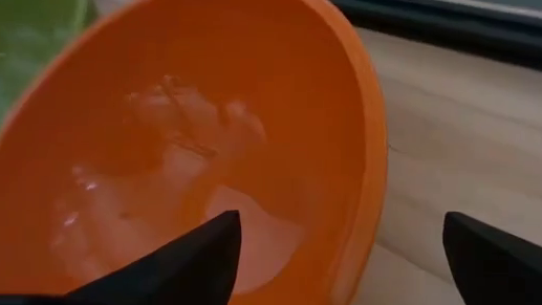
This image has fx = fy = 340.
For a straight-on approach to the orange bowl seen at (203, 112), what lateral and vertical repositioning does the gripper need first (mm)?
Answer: left: 78 mm / up: 10 mm
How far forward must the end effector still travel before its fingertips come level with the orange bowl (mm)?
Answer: 121 mm
